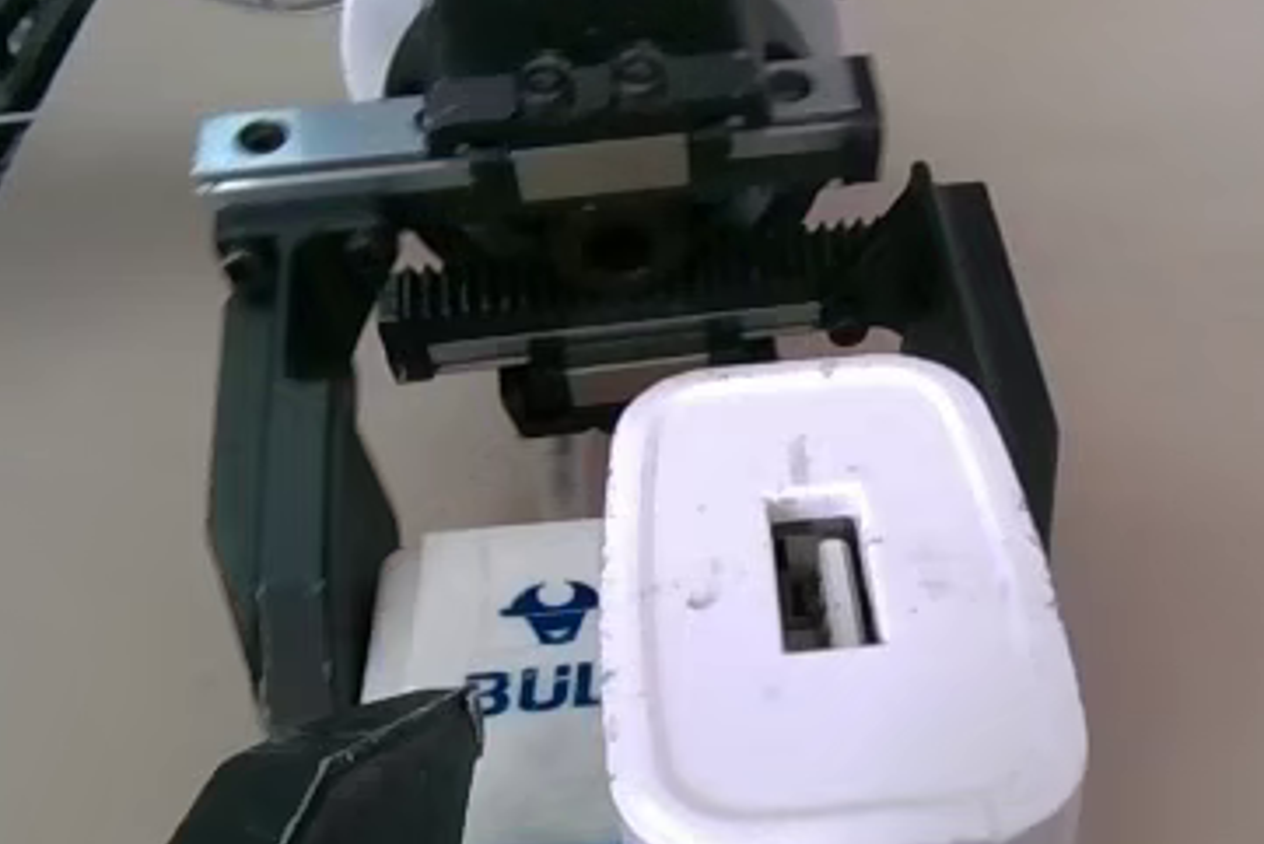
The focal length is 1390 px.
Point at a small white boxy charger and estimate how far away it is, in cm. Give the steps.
Position in the image: (842, 681)
Edge pixels: (624, 837), (1080, 787)
Apparent size = √((1080 − 624)² + (837 − 787)²) = 459 px
True size ≈ 2.5 cm
Depth = focal length × true size ÷ apparent size = 1390 × 2.5 ÷ 459 = 7.6 cm
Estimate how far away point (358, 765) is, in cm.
8.2
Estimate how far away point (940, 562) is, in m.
0.09
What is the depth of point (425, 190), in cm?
15.4
